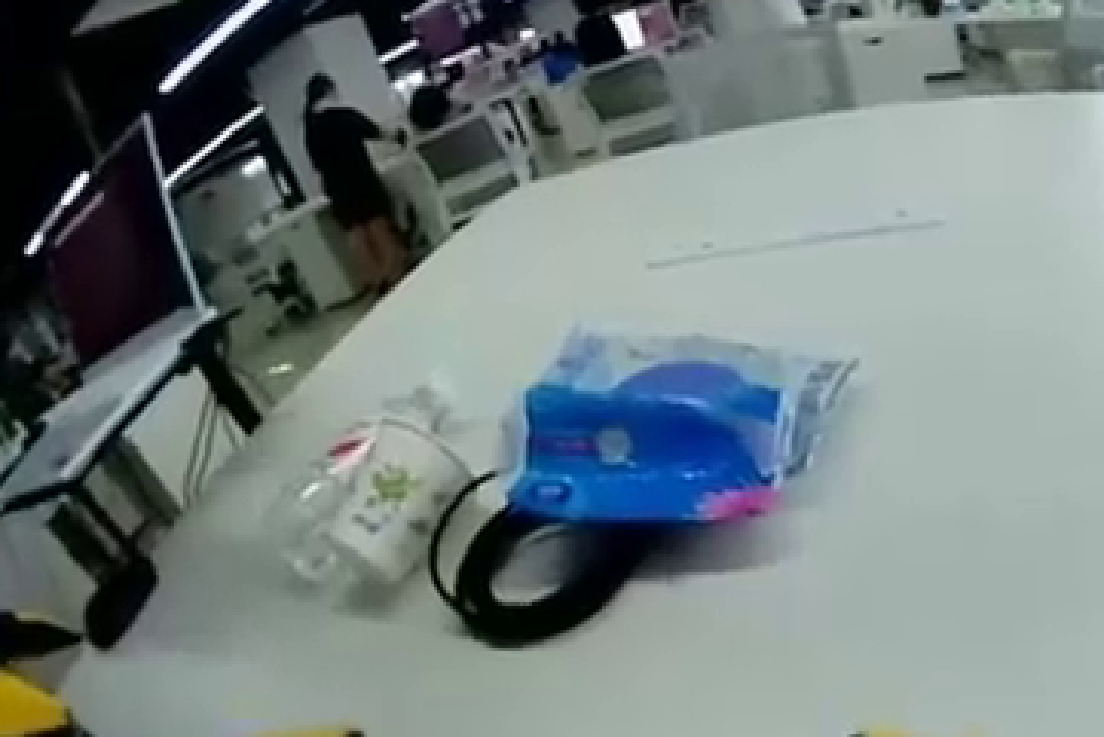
<question>If I flick the monitor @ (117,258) sideways toward whichever left-or-right border of the image is farthest, does it go right or left?</question>
<answer>right</answer>
<question>Suppose the lens is sharp at the distance of the monitor. Is the blue-and-white pack blurry from being in front of the focus or behind the focus?</question>
<answer>in front of the focus</answer>
<question>If the arm drove the camera straight at either of the white paper cup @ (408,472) or the monitor at the same speed, which would leave more time to stop before impact?</question>
<answer>the monitor</answer>
<question>As a diptych made by cutting this image in two, which panel omits the monitor, right or left?</question>
<answer>right</answer>
<question>Asked to hand over the left-hand one of the two as seen in the picture, which would you give, the white paper cup or the blue-and-white pack?</question>
<answer>the white paper cup</answer>
<question>For an arm entering from the right edge of the camera's view, which of the blue-and-white pack or the white paper cup is first in line?</question>
<answer>the blue-and-white pack</answer>
